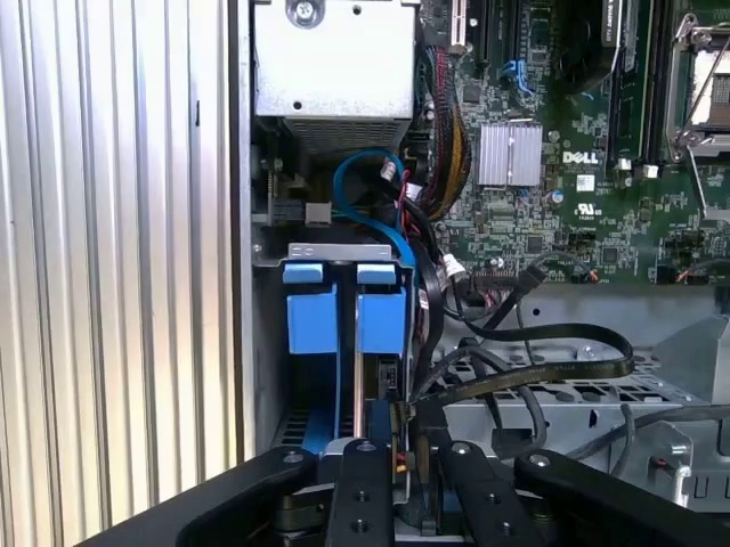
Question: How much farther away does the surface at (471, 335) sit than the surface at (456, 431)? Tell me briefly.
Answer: My estimate is 0.076 m.

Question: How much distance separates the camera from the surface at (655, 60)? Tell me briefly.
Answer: It's about 0.308 m away.

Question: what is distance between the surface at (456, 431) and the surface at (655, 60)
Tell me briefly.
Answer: Around 0.285 m, point to point.

